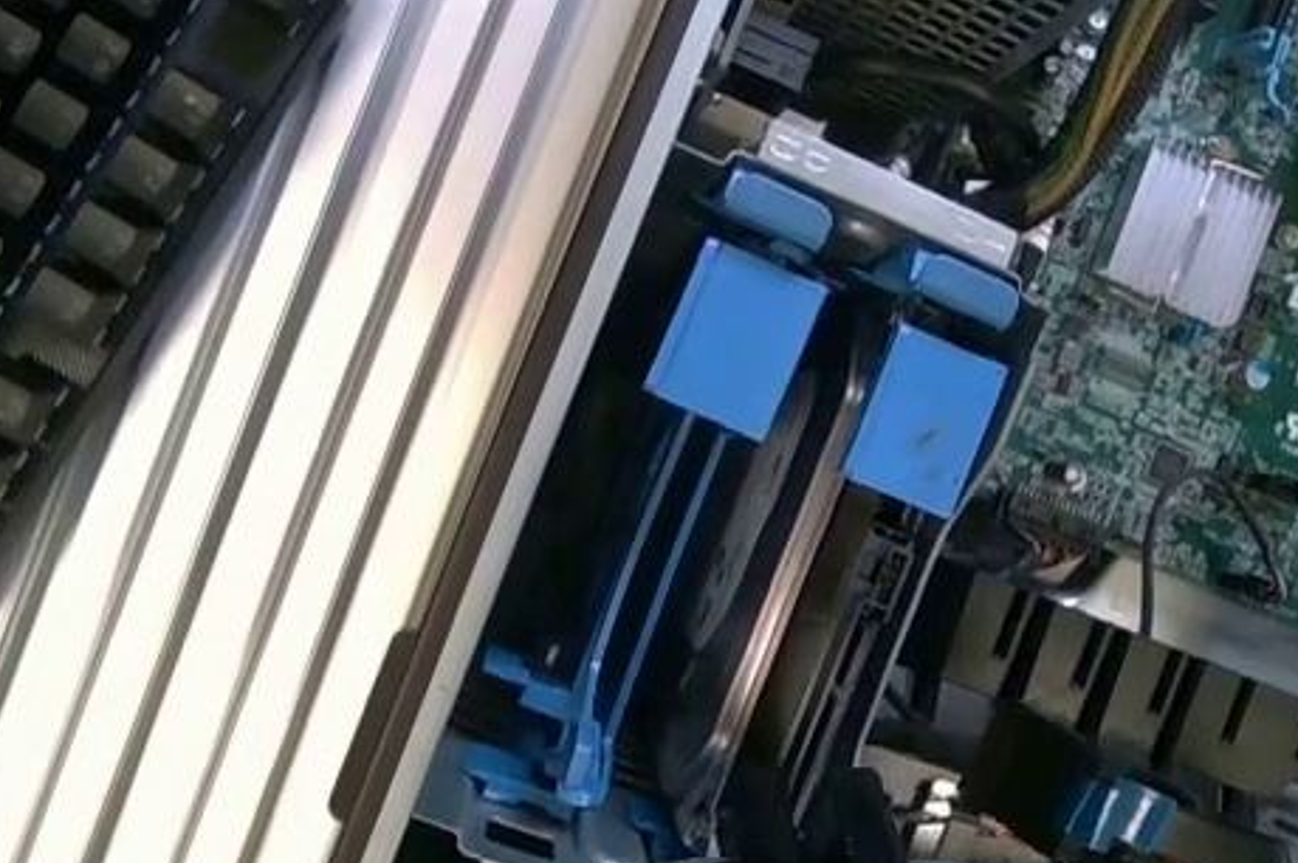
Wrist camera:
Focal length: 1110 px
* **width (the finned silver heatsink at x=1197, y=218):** 4.4 cm
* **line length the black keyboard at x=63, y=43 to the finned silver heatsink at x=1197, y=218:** 30.5 cm
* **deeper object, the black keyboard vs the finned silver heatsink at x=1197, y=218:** the finned silver heatsink
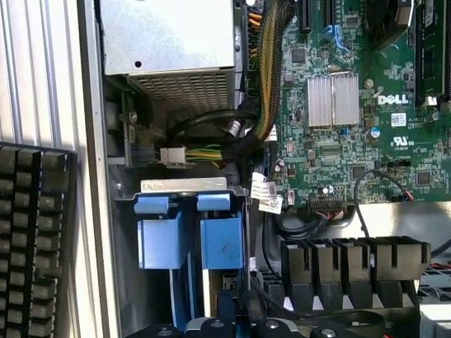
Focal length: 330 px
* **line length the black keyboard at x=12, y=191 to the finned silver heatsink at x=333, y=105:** 30.6 cm
